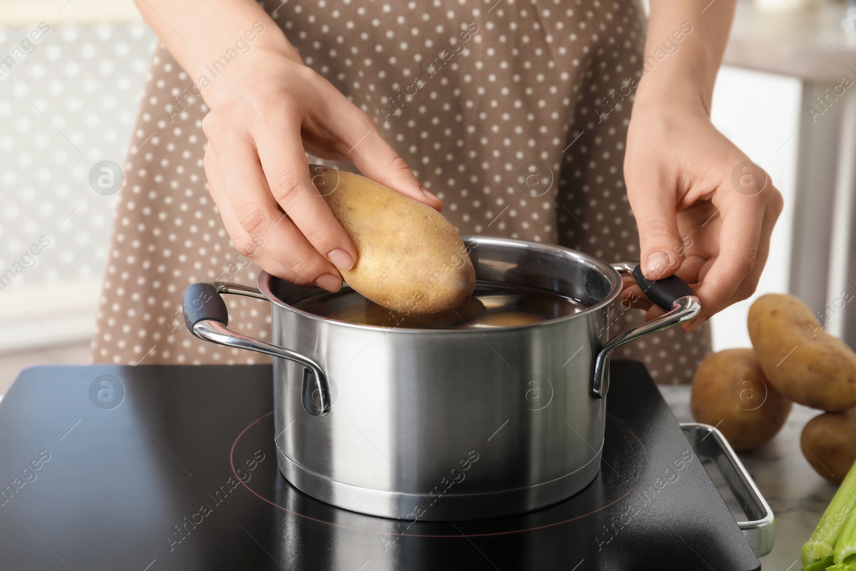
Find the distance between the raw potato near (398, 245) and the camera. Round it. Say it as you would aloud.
Sixty-six centimetres.
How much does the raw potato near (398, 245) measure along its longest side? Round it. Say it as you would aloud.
Eleven centimetres.
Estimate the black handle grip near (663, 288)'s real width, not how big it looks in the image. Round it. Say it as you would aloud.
Two centimetres.
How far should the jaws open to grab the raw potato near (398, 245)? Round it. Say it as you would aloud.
Six centimetres.
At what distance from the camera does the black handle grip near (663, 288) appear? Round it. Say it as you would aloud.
Sixty-six centimetres.
